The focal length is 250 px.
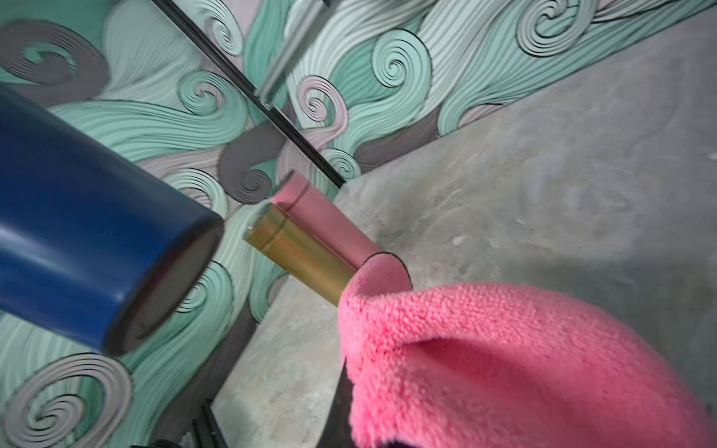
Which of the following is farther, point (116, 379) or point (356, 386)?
point (116, 379)

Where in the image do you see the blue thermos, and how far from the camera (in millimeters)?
(77, 241), 83 millimeters

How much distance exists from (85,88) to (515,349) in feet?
2.977

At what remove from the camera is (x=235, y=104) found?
0.792 meters

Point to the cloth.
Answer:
[503,368]

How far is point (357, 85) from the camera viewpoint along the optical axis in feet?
2.237

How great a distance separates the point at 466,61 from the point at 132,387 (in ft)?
3.280

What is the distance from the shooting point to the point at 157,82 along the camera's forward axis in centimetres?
66.6

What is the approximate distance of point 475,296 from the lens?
0.064 metres

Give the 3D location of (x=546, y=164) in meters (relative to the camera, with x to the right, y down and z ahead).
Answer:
(0.257, -0.075, 0.355)

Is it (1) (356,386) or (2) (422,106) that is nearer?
(1) (356,386)

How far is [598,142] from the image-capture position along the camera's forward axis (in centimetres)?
32.0

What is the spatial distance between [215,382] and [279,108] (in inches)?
31.20

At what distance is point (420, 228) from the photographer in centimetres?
46.7

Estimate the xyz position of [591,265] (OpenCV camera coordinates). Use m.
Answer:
(0.220, 0.040, 0.244)

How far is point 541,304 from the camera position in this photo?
0.200 ft

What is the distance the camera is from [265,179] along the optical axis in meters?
0.837

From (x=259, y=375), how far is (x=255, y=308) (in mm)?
258

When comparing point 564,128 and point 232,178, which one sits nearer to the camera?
point 564,128
